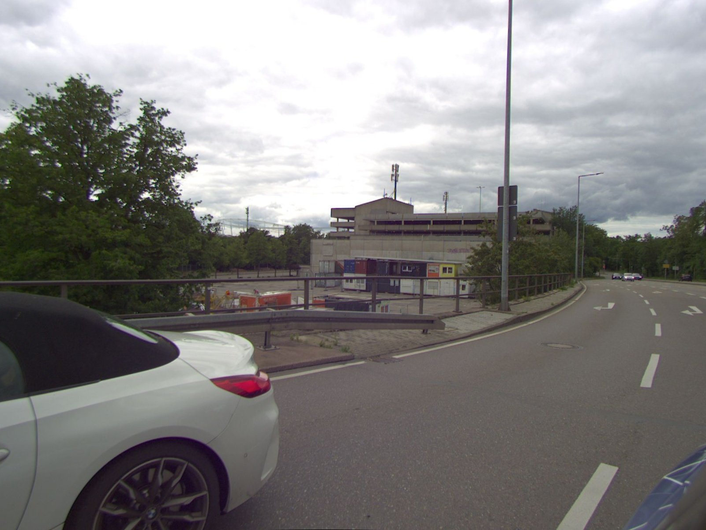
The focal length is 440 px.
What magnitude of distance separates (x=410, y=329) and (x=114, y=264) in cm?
932

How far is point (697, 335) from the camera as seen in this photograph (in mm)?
10715

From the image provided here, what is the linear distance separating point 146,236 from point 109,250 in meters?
2.07

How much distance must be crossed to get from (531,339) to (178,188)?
561 inches

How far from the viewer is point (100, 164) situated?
16991 mm

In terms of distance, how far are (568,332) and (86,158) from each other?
53.2 ft

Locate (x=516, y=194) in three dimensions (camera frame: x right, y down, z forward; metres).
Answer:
(5.10, -2.13, 13.99)

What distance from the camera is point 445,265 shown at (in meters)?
77.9

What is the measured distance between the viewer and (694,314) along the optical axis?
623 inches

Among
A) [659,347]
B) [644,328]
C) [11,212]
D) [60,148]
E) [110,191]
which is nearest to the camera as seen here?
[659,347]

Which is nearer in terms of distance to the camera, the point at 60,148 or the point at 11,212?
the point at 11,212

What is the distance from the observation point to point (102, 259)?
13.6 metres

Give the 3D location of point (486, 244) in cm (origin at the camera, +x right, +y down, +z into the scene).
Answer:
(962, -141, 3255)

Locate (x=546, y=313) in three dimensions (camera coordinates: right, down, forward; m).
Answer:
(6.46, 1.57, 15.14)

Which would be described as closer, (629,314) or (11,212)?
(11,212)

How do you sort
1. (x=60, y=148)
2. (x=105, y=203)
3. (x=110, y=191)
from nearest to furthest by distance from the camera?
1. (x=60, y=148)
2. (x=110, y=191)
3. (x=105, y=203)

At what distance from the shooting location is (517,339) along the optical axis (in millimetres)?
9435

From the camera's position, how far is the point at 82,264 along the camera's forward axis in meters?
13.2

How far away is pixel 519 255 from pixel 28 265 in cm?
3155

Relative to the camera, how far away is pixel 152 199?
706 inches

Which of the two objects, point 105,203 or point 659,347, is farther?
point 105,203

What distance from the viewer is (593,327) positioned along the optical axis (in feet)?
38.9

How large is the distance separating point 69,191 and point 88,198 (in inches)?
68.8
